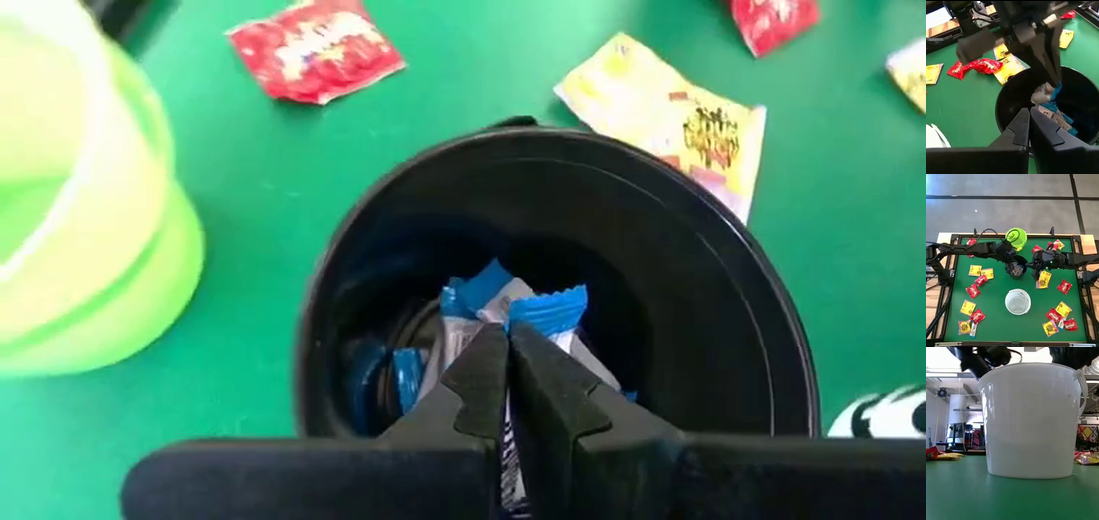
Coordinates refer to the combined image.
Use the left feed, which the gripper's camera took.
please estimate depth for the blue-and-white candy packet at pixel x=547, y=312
110 millimetres
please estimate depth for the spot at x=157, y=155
169 millimetres
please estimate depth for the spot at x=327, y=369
136 millimetres
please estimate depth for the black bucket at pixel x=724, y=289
157 millimetres
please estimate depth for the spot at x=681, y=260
169 millimetres
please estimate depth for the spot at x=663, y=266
177 millimetres
